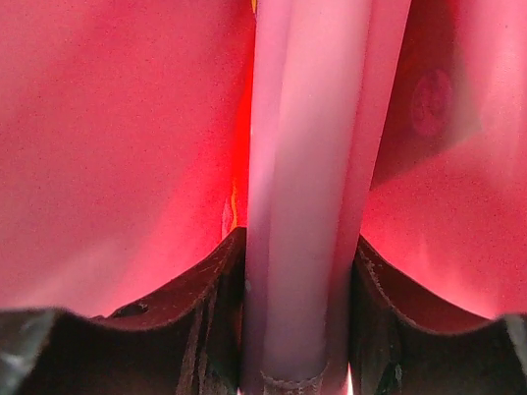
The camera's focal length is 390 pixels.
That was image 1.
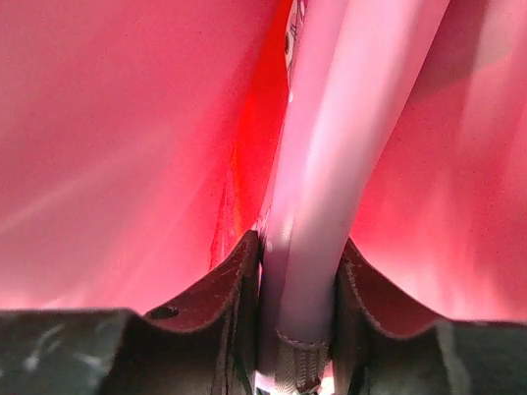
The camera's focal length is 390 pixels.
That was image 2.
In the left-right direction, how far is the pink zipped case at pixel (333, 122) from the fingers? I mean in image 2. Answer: right by 1.0cm
